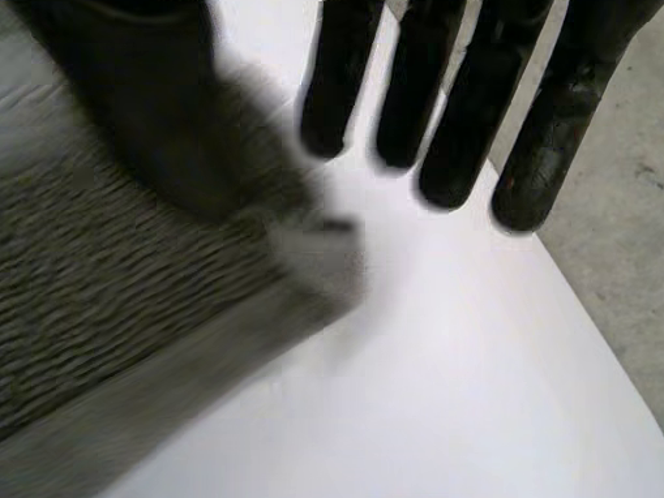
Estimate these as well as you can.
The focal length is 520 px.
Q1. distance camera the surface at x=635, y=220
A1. Approximately 0.430 metres.

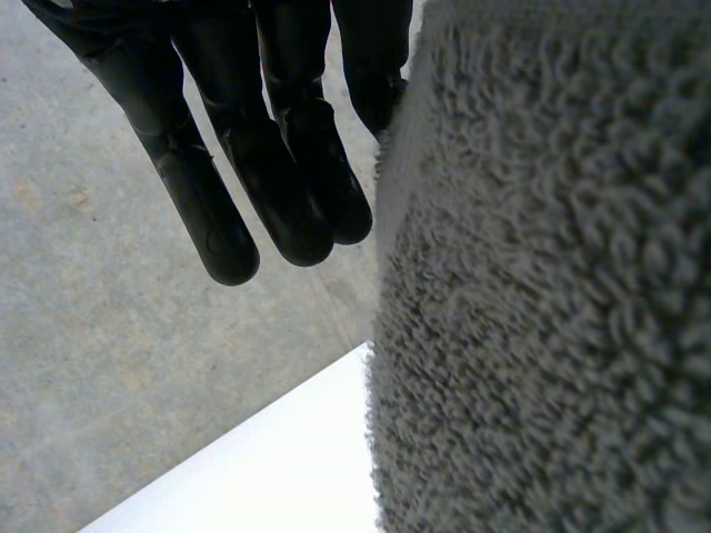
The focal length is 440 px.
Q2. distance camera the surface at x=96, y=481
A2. Approximately 0.616 metres.

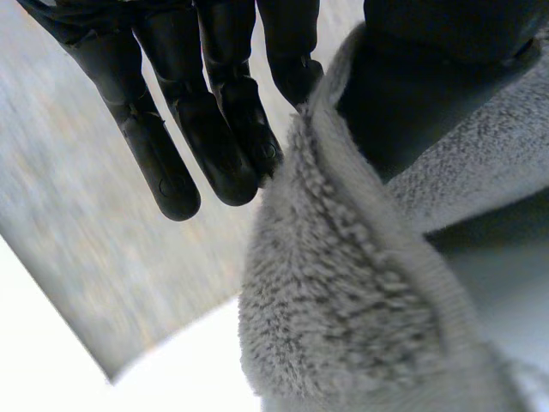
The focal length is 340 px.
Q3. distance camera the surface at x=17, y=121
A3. Approximately 0.533 metres.

